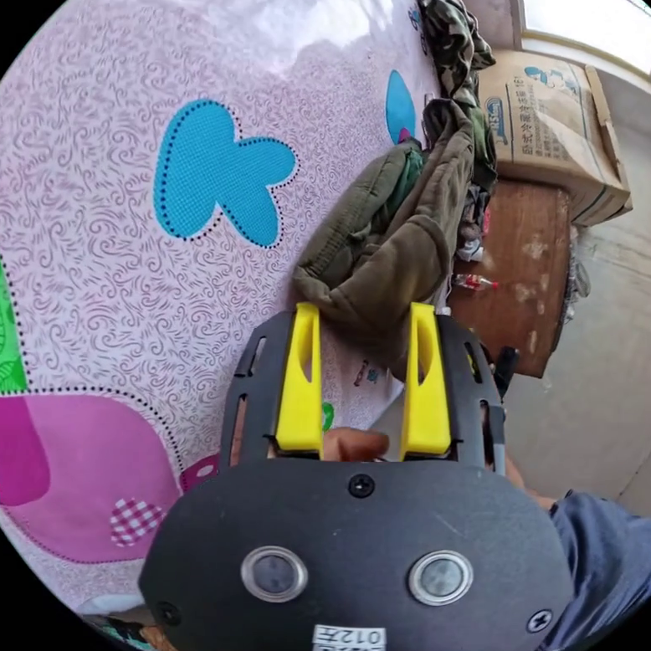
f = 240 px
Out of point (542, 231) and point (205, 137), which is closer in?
point (205, 137)

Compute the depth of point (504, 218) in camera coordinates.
about 89.4 cm

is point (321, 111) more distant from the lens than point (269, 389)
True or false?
true

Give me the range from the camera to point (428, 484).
about 4.6 cm

